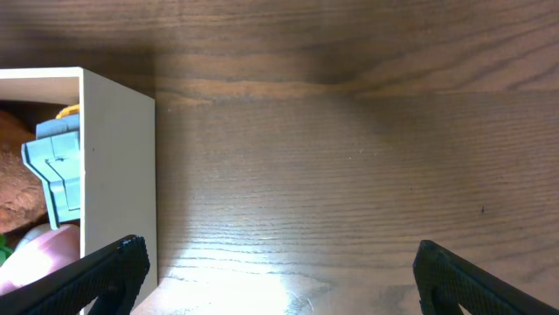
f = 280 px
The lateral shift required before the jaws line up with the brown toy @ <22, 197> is 20 cm left.
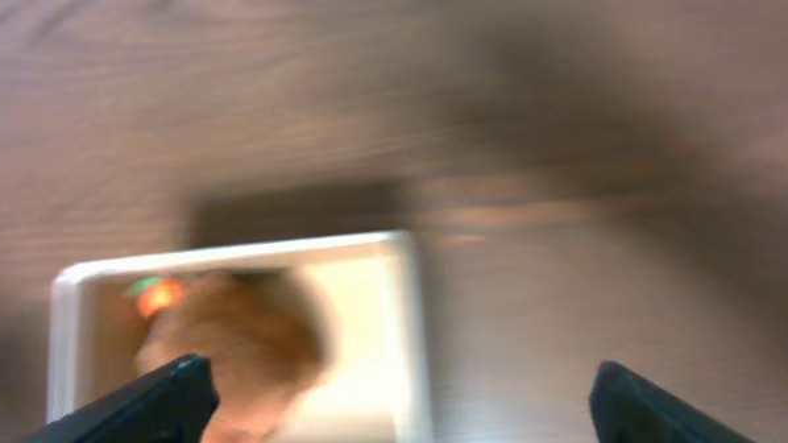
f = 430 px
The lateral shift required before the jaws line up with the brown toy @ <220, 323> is 10 cm left.
